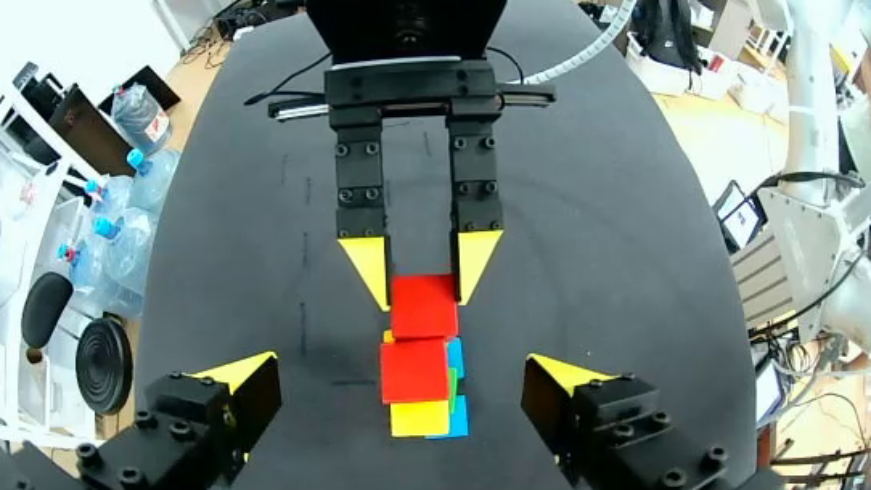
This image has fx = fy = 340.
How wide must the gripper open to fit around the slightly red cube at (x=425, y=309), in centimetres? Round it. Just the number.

3

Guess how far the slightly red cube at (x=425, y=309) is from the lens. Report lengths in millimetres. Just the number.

160

